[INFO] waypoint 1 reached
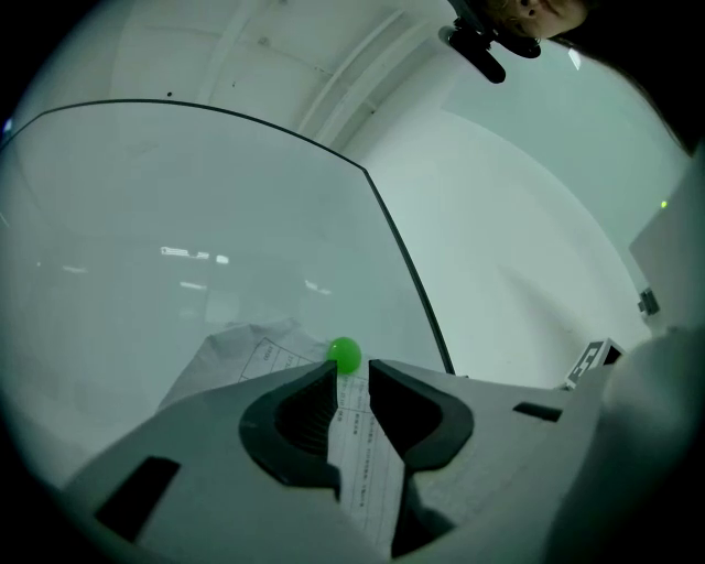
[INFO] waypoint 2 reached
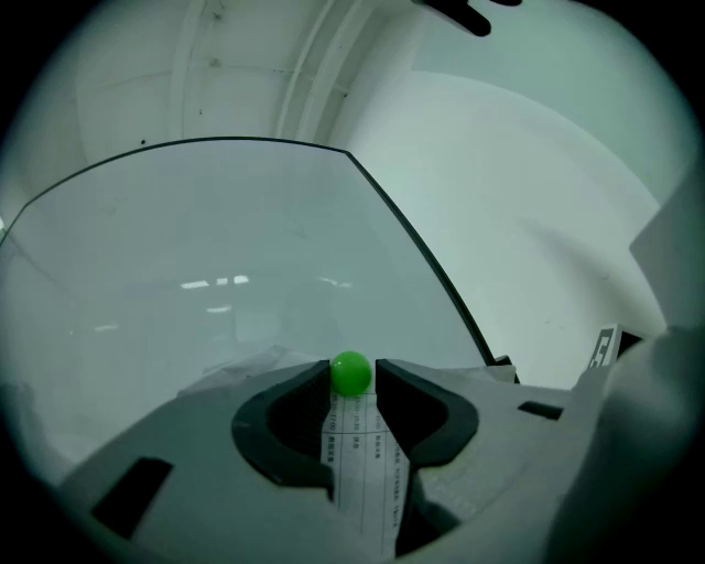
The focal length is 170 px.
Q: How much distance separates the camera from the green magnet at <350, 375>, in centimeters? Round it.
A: About 11 centimetres from the camera.
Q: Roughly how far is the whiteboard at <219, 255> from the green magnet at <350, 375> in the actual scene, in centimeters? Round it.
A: Roughly 15 centimetres.
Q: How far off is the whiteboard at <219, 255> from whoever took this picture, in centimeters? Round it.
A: It's roughly 12 centimetres from the lens.
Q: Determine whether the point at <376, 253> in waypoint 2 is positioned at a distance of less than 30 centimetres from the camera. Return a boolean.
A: true
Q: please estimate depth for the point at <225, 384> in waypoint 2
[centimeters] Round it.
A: That's 9 centimetres.
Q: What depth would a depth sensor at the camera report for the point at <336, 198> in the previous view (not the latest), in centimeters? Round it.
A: Approximately 27 centimetres.
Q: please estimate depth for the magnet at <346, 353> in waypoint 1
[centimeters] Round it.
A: 13 centimetres from the camera.
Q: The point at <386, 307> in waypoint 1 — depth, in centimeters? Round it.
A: The camera is 20 centimetres from the point at <386, 307> in waypoint 1.
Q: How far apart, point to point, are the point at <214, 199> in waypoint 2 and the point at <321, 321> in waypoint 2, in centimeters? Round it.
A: roughly 20 centimetres
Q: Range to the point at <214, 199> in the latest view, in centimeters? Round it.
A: The point at <214, 199> in the latest view sits about 15 centimetres away.
